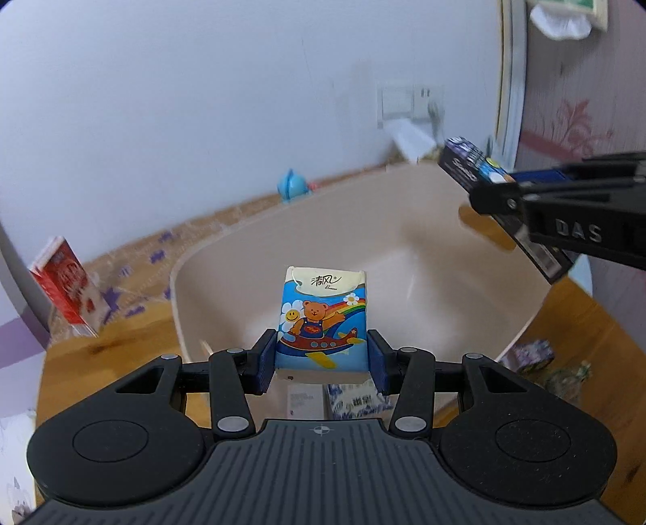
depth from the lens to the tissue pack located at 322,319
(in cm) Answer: 14.1
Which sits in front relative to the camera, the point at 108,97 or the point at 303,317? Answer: point at 303,317
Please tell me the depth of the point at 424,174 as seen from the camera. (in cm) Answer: 31.5
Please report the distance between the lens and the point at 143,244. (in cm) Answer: 47.2
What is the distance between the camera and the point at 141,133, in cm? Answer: 39.0
